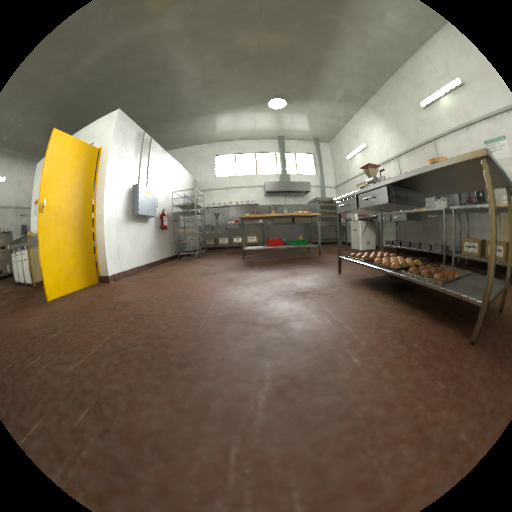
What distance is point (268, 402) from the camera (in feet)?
1.483

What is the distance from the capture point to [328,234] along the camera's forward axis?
688.7cm

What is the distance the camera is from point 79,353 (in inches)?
20.87

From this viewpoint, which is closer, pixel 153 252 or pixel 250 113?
pixel 153 252

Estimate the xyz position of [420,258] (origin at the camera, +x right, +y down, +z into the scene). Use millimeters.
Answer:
(3219, 49, 2562)

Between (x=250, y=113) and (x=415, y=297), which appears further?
(x=250, y=113)

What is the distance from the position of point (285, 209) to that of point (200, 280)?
5347 millimetres

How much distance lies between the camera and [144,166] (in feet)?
9.254

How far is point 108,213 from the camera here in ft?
6.463

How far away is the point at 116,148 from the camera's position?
190.1 cm

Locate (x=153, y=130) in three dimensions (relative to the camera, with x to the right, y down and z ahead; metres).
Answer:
(-3.503, -4.289, 4.531)

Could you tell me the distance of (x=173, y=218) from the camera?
4184mm

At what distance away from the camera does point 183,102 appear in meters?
3.518

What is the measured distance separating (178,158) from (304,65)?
230.48 inches

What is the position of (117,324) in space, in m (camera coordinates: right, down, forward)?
(-0.927, 0.459, 0.920)

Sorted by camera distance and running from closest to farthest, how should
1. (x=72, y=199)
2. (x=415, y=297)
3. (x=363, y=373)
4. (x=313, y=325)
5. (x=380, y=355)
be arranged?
1. (x=363, y=373)
2. (x=380, y=355)
3. (x=313, y=325)
4. (x=415, y=297)
5. (x=72, y=199)

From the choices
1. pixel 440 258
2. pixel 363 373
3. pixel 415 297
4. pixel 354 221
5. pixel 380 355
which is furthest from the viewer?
pixel 354 221

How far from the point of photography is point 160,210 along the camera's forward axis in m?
3.664

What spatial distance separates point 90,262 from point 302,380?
279.7 cm

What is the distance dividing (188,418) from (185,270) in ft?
8.702

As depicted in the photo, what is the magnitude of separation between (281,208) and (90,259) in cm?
618.5

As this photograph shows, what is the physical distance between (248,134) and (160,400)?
7.491m

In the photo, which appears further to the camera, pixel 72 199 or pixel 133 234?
pixel 133 234
